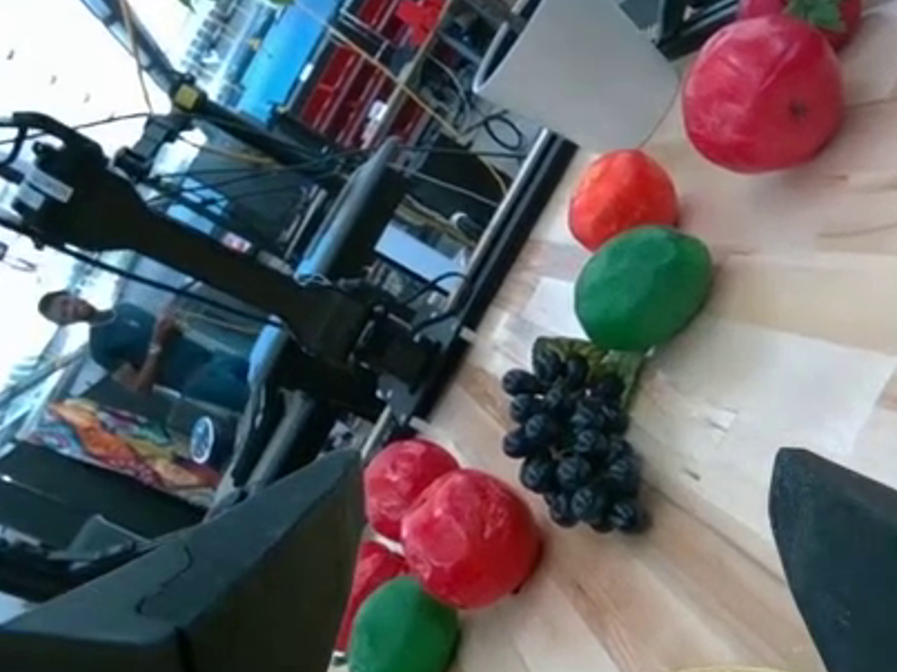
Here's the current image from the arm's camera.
Moving straight along its axis, the tool tip reaches the level of the red pepper-like fruit at (x=472, y=530) after 261 mm.
In the end effector frame, the vertical misalignment between the approach axis and the red pepper-like fruit at (x=472, y=530) is 183 mm down.
Along the gripper's pointing direction, the big red fruit at (x=764, y=105) lies ahead of the fingertips by 288 mm.
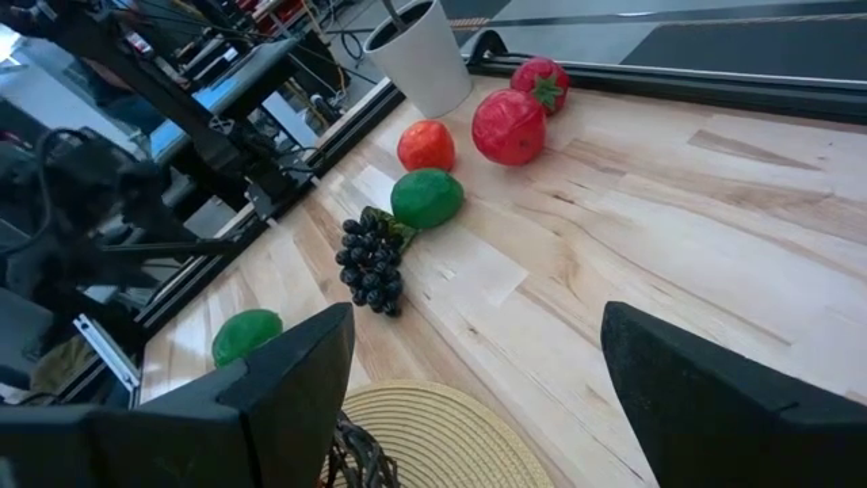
Moving straight along its axis, the tool tip reaches the level of the big red fruit at (x=510, y=113) after 383 mm.
In the end effector frame, the vertical misalignment between the approach axis and the big red fruit at (x=510, y=113) is 26 mm up.
